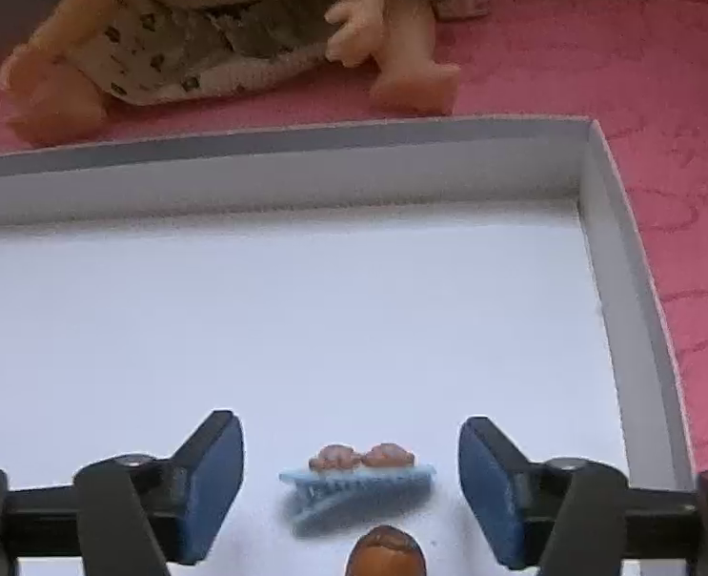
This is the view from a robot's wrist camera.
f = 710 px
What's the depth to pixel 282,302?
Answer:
23.3 cm
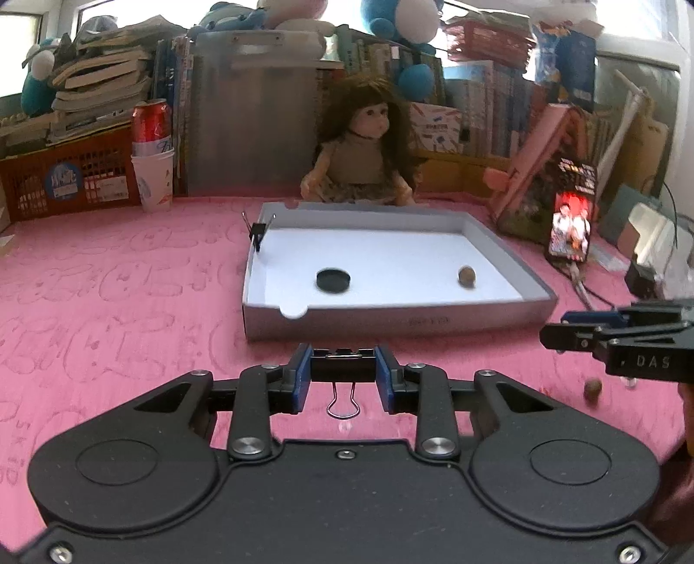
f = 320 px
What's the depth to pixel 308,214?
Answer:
43.7 cm
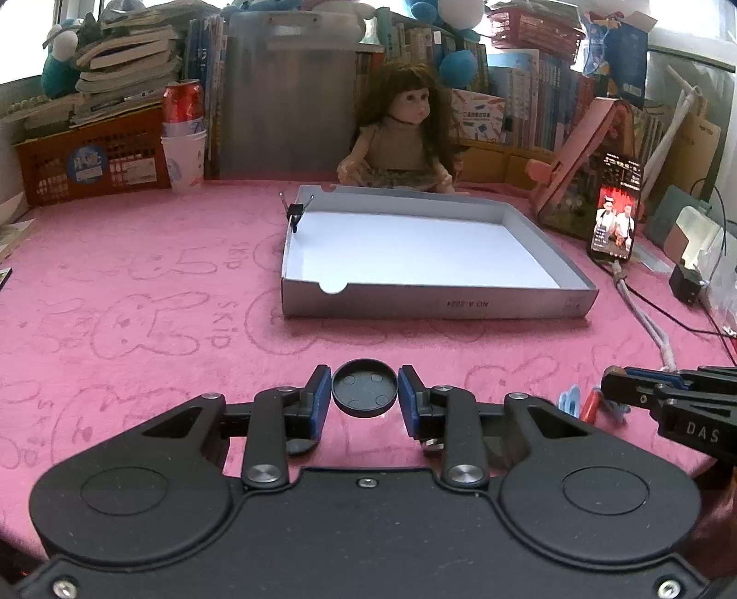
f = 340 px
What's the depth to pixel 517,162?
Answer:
62.9 cm
